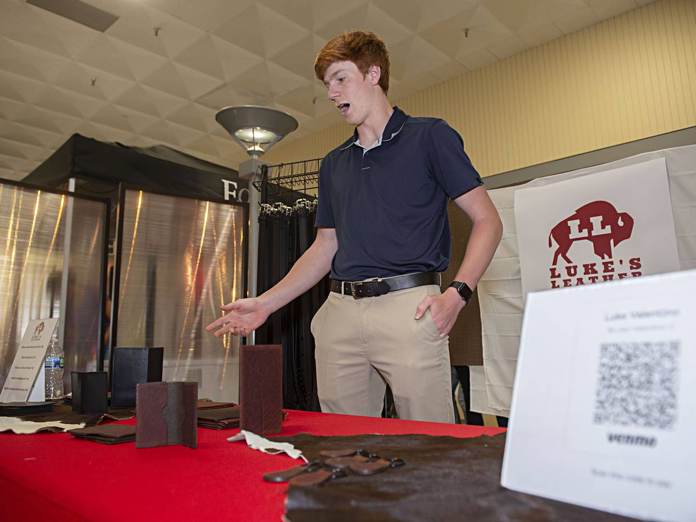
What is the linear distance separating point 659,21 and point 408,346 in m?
4.42

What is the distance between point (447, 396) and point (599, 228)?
70.0 inches

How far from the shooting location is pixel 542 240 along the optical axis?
112 inches

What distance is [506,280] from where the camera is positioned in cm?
302

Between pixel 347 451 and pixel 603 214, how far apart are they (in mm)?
2484

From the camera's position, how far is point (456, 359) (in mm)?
3153

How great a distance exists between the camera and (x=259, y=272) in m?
3.20

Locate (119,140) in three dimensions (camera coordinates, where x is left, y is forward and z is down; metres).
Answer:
(2.99, 6.93, -1.58)

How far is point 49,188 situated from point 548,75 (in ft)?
13.9

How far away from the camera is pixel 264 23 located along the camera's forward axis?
15.3ft

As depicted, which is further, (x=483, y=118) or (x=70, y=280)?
(x=483, y=118)

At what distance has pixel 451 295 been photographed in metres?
1.18

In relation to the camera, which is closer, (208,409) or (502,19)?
(208,409)

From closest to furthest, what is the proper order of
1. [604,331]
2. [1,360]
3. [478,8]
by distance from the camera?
[604,331], [1,360], [478,8]

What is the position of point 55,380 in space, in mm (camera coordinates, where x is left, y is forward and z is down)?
(928, 1680, 379)

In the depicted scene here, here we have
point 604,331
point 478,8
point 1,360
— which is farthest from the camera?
point 478,8

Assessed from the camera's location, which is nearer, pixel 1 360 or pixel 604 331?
pixel 604 331

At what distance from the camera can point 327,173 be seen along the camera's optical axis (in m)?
1.60

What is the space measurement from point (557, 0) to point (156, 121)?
4.63 metres

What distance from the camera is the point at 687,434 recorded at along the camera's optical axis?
1.11ft

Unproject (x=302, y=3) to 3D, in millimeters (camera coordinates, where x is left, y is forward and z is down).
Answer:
(380, 4373, -2156)

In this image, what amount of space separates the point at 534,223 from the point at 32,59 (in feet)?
16.7

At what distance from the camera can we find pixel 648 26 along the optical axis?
4274 millimetres
